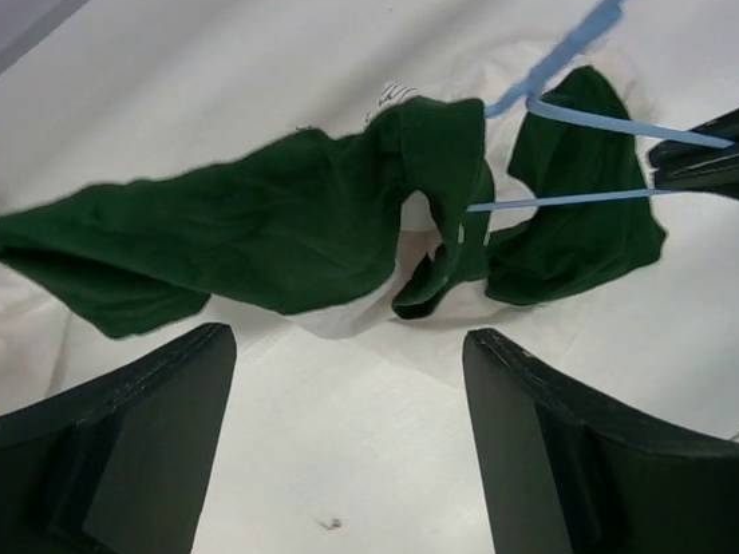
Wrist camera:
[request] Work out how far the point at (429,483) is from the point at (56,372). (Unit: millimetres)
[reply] Roughly 369 mm
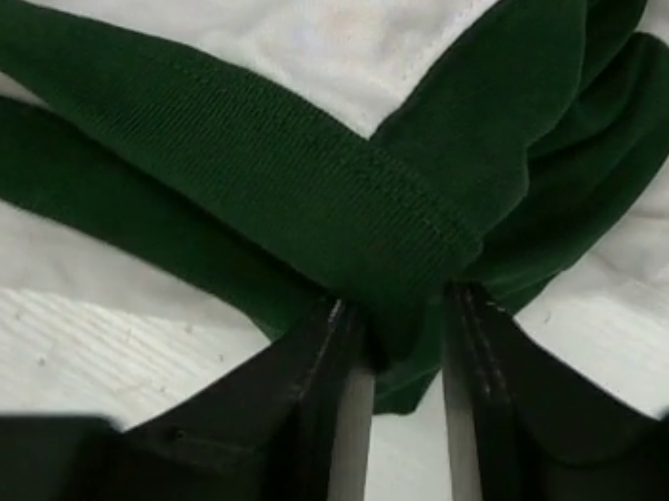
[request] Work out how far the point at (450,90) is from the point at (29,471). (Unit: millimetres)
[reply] Roughly 128 mm
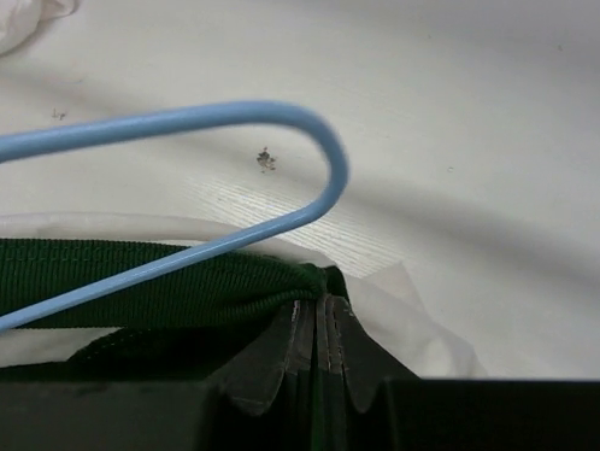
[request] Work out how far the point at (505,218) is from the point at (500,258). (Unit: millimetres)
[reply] Roughly 29 mm
